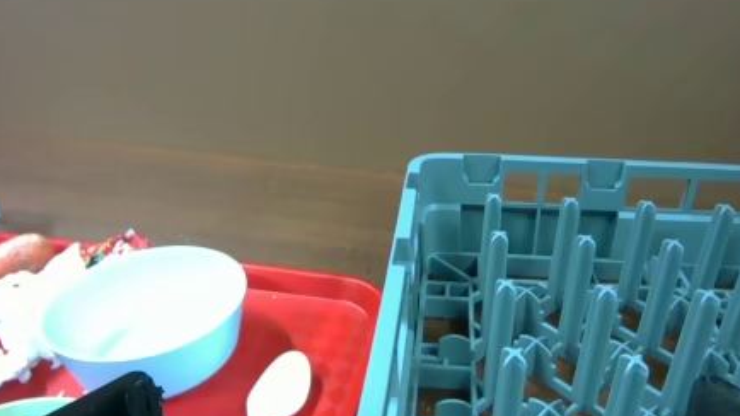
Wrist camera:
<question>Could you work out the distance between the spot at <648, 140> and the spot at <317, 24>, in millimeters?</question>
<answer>375</answer>
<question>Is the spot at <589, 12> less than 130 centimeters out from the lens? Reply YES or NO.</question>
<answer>YES</answer>
